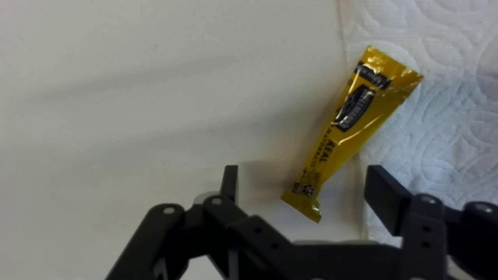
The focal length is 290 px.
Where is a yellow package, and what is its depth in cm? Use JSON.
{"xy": [383, 83], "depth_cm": 13.7}
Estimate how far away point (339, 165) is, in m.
0.16
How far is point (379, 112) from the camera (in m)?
0.14
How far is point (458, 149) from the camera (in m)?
0.17
